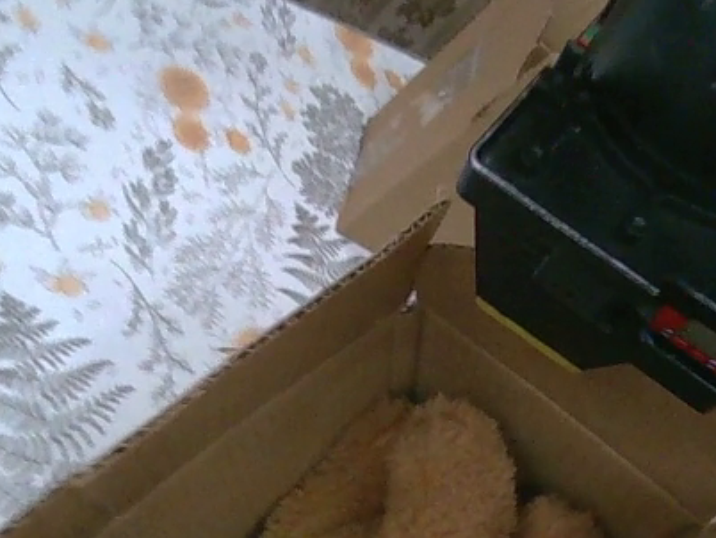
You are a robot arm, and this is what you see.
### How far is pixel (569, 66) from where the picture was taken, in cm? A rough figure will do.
It's roughly 15 centimetres from the lens.

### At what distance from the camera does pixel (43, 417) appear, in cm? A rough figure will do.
Roughly 38 centimetres from the viewpoint.

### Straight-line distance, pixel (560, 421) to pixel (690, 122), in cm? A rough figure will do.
Straight line: 15 centimetres.

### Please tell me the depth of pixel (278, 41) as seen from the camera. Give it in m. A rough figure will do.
Close to 0.63 metres.

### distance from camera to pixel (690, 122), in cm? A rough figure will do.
Roughly 12 centimetres.

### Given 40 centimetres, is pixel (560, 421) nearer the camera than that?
yes

